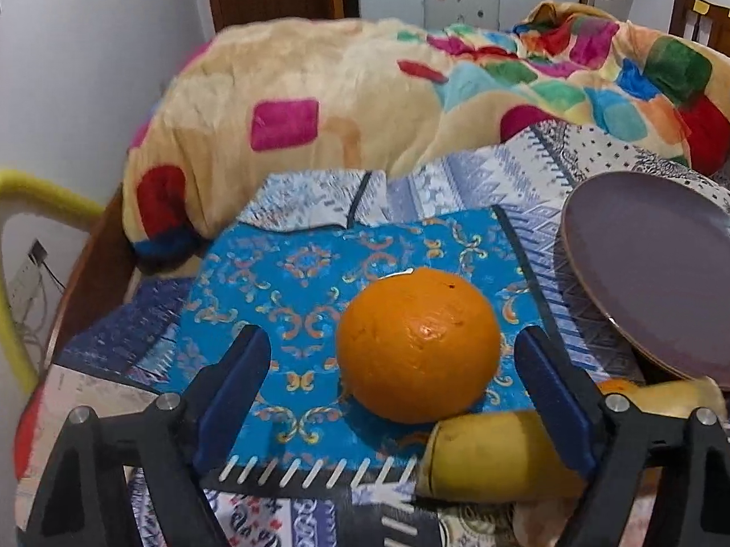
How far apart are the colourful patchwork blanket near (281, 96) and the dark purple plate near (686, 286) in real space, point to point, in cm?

49.4 centimeters

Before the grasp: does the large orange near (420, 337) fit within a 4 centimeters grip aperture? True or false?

False

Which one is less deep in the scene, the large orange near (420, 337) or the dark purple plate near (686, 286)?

The large orange

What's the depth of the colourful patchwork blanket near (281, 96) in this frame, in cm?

44.0 centimeters

